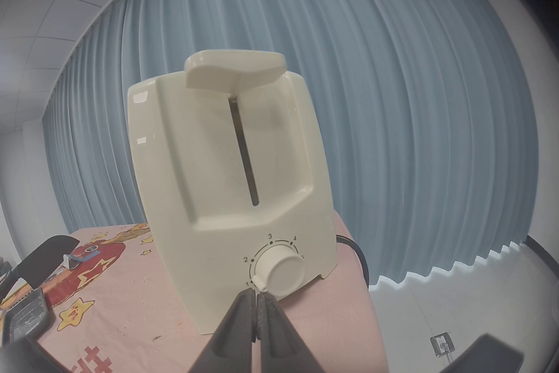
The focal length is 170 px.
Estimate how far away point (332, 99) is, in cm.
60.1
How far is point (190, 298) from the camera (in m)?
0.087
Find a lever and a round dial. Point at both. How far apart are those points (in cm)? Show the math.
Lever: pixel (236, 69), depth ≈ 5.5 cm
Round dial: pixel (279, 266), depth ≈ 8.5 cm
Difference across the image ≈ 9.0 cm
Depth difference = 8.5 - 5.5 = 3.0 cm
Distance = sqrt(difference across the image^2 + depth difference^2) = sqrt(9.0^2 + 3.0^2) = 9.5 cm
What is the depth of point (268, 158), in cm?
9.6
